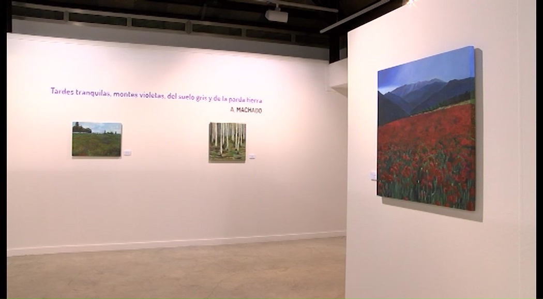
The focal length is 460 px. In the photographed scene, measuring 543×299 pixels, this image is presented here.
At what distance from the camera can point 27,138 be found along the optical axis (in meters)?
6.89

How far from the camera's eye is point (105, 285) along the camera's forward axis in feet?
18.0

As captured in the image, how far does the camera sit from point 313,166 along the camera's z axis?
8.69 m

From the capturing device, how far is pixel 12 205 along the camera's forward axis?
6793 mm

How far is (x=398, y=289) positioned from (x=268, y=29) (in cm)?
653

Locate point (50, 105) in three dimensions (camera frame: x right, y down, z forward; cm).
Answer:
(-340, -68, 702)

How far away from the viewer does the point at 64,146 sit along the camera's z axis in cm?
711

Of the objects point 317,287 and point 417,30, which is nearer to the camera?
point 417,30

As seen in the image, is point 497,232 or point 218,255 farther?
point 218,255

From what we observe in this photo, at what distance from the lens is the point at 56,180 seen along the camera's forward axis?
23.2 ft

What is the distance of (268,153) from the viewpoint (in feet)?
27.4

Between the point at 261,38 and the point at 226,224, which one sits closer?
the point at 226,224

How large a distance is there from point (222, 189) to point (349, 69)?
384 cm

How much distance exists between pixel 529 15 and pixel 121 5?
7291mm

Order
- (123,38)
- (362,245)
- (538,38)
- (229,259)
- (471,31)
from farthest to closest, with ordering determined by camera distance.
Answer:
(123,38)
(229,259)
(362,245)
(471,31)
(538,38)

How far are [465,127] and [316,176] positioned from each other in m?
5.34

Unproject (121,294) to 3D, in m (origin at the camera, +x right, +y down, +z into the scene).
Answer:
(-1.70, 1.64, 5.17)

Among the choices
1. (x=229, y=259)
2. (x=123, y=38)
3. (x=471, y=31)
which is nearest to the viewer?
(x=471, y=31)

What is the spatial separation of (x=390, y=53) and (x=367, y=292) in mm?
2390

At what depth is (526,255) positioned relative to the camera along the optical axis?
300cm

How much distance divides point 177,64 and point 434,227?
212 inches

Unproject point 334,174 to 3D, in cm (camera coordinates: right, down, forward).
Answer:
(122, 49, 886)

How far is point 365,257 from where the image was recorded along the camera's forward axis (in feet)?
15.3
